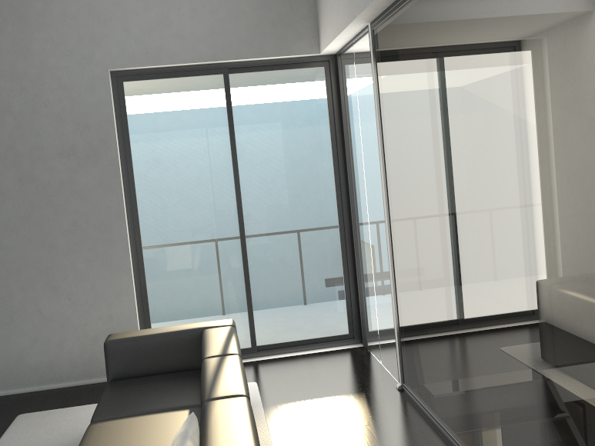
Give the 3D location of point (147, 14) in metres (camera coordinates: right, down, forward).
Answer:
(-1.29, -1.80, 5.86)

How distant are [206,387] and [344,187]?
10.4 ft

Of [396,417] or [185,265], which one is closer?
[396,417]

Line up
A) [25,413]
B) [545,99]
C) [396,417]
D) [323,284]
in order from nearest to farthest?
[545,99], [396,417], [25,413], [323,284]

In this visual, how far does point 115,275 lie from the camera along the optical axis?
5995mm

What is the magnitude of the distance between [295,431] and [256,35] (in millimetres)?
3390

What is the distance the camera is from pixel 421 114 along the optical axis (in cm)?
398

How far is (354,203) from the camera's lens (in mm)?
6113

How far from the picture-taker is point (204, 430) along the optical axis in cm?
294

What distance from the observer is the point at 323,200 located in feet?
20.7

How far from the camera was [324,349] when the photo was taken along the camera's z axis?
6.37 m

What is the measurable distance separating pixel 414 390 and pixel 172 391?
5.48 ft

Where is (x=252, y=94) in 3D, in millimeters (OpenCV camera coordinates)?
(-410, -1159, 6155)

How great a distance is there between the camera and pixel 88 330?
6.00 meters

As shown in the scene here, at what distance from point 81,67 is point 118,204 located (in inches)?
47.6

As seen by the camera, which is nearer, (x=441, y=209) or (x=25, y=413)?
(x=441, y=209)

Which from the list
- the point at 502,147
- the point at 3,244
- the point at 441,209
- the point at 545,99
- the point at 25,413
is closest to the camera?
the point at 545,99

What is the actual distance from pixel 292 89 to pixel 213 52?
2.57 feet

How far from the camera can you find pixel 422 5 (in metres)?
3.75

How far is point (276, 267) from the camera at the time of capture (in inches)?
248

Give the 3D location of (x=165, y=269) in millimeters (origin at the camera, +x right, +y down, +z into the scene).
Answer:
(-1183, 418, 6150)

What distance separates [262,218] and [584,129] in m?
4.17
